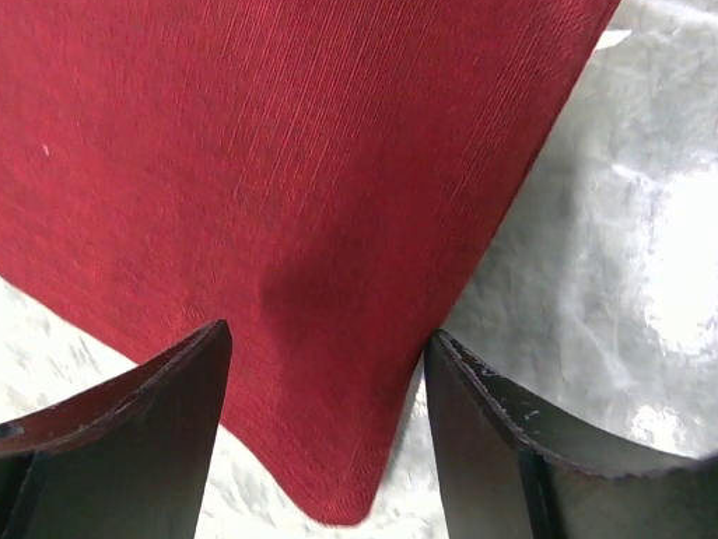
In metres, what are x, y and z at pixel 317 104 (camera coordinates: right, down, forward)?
(-0.011, -0.045, 0.150)

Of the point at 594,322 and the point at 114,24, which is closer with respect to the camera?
the point at 594,322

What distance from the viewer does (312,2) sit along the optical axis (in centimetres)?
14.3

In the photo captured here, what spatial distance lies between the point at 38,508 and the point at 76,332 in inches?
6.55

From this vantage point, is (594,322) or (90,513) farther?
(594,322)

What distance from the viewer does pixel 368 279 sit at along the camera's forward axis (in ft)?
0.507

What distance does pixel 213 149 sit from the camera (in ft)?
0.537

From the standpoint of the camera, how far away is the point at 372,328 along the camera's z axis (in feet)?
0.510

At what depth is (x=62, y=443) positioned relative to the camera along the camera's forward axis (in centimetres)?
6.9

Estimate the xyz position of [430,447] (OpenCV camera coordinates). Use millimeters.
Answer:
(22, 55, 170)

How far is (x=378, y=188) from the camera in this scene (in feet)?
0.489

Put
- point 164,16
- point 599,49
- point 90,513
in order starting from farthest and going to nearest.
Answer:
point 164,16
point 599,49
point 90,513

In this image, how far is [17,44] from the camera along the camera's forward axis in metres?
0.186

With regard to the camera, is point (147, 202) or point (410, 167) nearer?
point (410, 167)

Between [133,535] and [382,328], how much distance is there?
3.34 inches

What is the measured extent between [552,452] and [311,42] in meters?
0.120

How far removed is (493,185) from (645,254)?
1.65 inches

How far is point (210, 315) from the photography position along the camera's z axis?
7.03 inches

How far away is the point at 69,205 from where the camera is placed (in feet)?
0.627

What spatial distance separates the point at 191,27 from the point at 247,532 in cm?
17.5

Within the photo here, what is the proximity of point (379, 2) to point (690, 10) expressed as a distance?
0.071 m

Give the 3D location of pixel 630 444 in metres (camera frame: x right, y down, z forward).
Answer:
(0.038, 0.024, 0.076)

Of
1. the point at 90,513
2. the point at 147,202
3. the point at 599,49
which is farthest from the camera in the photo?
the point at 147,202
